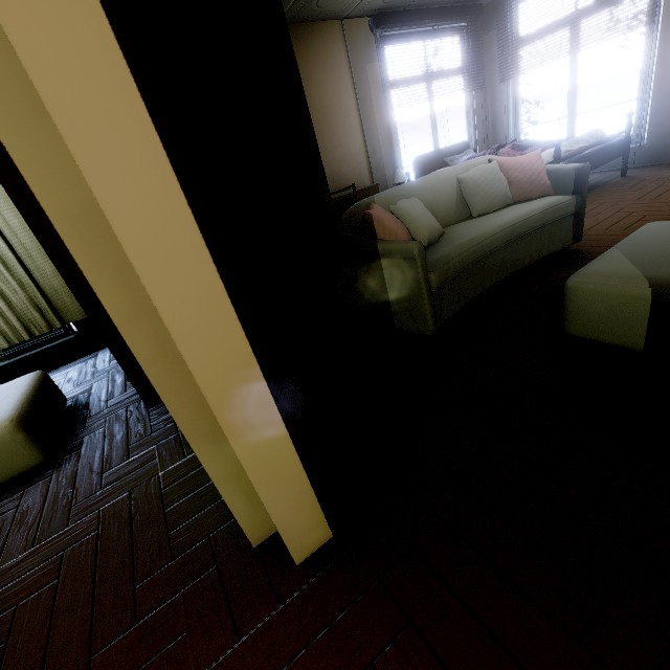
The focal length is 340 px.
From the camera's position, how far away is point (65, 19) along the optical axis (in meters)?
0.54

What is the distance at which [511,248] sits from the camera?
252cm

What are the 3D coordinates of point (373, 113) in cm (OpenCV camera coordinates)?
(57, -331, 501)

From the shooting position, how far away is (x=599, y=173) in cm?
515

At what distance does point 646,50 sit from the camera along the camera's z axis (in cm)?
434

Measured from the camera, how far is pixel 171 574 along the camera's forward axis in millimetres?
1247

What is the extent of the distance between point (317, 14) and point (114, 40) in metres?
4.87

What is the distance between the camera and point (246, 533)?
122 centimetres

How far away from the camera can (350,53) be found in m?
4.61

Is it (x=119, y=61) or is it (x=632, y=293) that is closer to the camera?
(x=119, y=61)

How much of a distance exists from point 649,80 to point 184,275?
6.62m

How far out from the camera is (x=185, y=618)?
3.60 ft

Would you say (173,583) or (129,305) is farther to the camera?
(173,583)

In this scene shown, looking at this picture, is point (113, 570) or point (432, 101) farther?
point (432, 101)

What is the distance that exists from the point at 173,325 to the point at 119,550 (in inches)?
49.4

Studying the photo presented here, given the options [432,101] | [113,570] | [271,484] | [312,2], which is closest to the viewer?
[271,484]

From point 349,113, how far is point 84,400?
4.83 metres

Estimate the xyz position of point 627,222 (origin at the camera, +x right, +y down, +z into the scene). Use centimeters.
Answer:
(270, -104, 309)

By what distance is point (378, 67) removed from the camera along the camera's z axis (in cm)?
488

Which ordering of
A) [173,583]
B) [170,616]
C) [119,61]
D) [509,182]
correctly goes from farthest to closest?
[509,182]
[173,583]
[170,616]
[119,61]

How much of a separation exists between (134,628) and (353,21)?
248 inches

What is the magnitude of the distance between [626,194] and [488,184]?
2.43 m

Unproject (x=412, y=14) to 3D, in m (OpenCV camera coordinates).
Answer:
(1.09, -4.47, 4.67)
